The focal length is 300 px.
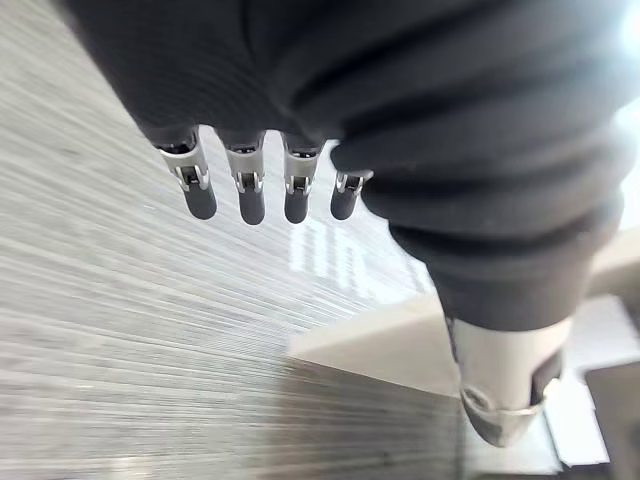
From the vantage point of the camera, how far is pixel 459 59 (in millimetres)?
53

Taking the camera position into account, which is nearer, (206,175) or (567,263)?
(567,263)

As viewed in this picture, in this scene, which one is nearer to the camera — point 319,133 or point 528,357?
point 319,133

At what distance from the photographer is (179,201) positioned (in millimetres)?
676

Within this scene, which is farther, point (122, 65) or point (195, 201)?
point (195, 201)

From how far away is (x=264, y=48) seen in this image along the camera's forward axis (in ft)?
0.201

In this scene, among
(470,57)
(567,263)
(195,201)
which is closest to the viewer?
(470,57)

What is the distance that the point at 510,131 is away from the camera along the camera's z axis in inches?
2.41

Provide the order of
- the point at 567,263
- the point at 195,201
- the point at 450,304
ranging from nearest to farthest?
the point at 567,263
the point at 450,304
the point at 195,201

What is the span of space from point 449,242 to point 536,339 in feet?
0.275

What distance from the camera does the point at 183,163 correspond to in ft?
0.466

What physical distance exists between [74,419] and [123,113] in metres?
0.602

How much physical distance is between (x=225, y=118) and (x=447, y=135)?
0.060 metres

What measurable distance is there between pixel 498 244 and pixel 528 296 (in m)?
0.039

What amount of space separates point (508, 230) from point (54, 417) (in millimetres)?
618

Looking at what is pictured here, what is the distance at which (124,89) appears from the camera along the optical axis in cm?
7.4

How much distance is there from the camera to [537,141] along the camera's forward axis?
0.210 ft

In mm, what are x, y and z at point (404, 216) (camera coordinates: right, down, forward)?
(23, -9, 92)

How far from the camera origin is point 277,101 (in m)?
0.075

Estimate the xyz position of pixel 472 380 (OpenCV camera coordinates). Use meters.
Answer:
(0.089, 0.082, 0.186)

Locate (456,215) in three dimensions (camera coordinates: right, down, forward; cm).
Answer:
(3.4, -0.8, 8.0)

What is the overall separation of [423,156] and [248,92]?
0.147 ft

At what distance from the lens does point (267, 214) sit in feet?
2.940
